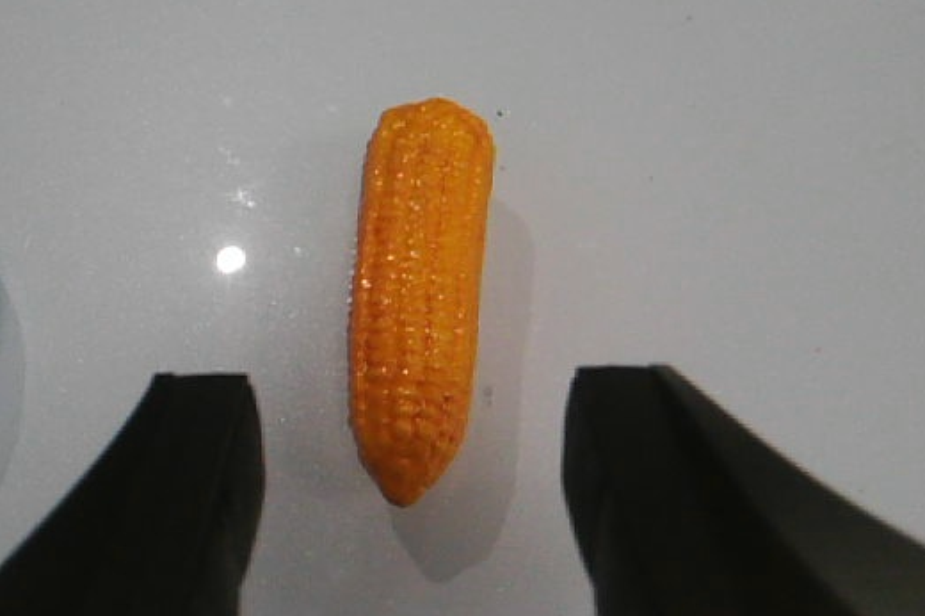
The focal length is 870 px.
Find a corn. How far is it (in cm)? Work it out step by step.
Pixel: (426, 184)
Opposite edges: (397, 504), (434, 98)
Span in the image = sqrt((434 - 397)^2 + (504 - 98)^2) = 408 px
Real span ≈ 13.5 cm
Distance from the camera = focal length * real span / span in the image = 870 * 13.5 / 408 = 28.8 cm
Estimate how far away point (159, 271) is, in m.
0.329
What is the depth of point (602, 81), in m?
0.360
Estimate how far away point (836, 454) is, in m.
0.271
